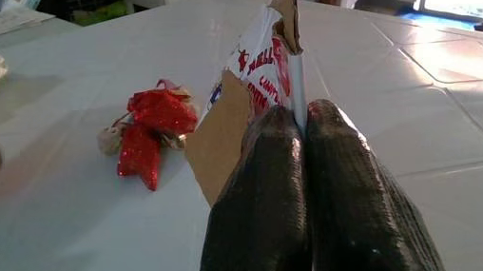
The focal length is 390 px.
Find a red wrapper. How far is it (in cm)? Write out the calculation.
Position in the image: (140, 154)
Edges: (119, 153), (160, 159)
Size in the image = √((160 − 119)² + (159 − 153)²) = 41 px
Actual size ≈ 2.6 cm
Distance = focal length × actual size / size in the image = 390 × 2.6 / 41 = 24.7 cm
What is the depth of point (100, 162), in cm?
28.0
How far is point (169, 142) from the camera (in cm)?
27.6
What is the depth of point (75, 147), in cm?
29.6
